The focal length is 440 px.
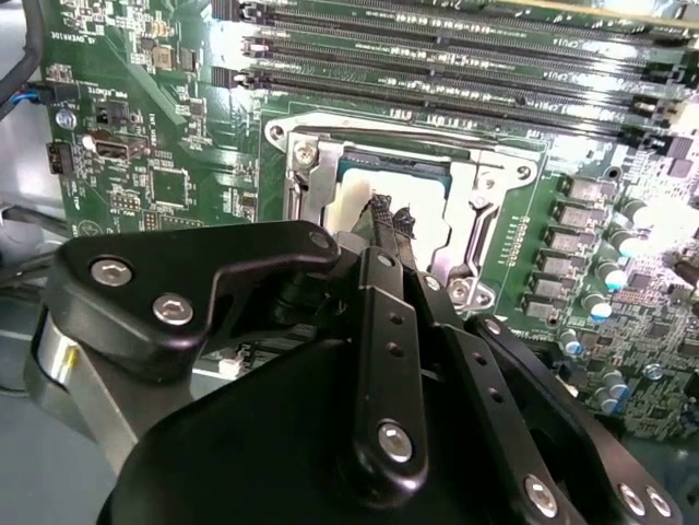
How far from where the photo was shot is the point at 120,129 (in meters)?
0.173

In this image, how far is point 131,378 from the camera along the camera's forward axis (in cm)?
6.9

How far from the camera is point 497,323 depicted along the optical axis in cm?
12.3

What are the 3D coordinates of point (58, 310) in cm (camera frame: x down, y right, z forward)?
(0.8, -4.7, 7.0)

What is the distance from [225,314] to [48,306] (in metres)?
0.033

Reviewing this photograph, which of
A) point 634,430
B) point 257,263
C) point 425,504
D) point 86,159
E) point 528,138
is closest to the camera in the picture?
point 425,504

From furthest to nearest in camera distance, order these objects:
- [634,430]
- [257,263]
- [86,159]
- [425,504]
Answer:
[634,430], [86,159], [257,263], [425,504]

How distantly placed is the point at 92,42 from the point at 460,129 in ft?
0.462

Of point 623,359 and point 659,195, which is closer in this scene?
point 659,195

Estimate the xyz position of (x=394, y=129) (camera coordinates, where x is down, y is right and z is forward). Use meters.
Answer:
(-0.048, 0.017, 0.158)

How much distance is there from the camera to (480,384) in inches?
3.28

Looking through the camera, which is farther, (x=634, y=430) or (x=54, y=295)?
(x=634, y=430)

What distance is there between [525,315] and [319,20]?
142 mm

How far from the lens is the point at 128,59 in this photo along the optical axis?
0.162 m

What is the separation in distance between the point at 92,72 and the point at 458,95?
13.9cm

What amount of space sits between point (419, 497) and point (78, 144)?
7.41 inches

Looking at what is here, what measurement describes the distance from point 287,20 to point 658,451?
0.821 feet

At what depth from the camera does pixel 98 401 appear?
0.067 m

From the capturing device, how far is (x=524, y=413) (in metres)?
0.099

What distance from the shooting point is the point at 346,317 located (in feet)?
0.330

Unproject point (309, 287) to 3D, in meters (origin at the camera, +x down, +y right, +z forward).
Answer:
(0.007, -0.009, 0.108)

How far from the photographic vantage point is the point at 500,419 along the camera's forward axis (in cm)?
7.6
